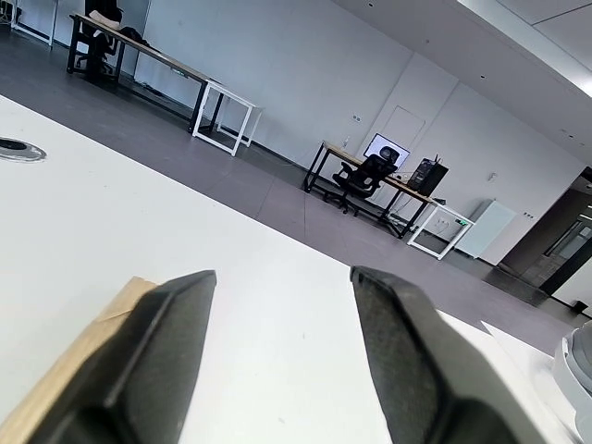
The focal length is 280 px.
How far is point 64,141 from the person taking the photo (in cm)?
33.3

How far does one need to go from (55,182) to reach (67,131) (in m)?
0.14

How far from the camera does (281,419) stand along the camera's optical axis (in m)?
0.18

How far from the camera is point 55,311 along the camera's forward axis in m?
0.17

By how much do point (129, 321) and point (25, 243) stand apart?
20.1 cm

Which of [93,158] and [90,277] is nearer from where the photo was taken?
[90,277]

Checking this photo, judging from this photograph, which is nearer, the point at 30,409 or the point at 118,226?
the point at 30,409

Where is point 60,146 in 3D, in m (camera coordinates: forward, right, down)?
(0.320, -0.266, -0.110)

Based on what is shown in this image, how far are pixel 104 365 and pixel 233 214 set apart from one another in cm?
33.0

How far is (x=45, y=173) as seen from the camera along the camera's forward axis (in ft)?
0.89

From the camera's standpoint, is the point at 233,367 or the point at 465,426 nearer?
the point at 465,426

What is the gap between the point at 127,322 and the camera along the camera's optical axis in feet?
0.21

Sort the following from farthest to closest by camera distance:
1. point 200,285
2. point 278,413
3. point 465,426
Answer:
point 278,413 > point 200,285 > point 465,426

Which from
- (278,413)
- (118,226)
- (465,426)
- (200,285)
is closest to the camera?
(465,426)

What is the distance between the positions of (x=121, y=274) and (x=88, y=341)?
7.4cm

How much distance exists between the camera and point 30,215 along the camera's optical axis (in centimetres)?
22.0

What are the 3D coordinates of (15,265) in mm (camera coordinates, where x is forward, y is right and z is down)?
(179, -179, 15)

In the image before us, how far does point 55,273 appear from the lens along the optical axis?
188mm

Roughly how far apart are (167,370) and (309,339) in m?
0.19

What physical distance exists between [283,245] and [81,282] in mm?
218

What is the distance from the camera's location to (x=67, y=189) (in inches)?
10.44

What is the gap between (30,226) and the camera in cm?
21.0

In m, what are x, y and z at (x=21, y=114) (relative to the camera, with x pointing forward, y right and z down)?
(0.342, -0.337, -0.160)
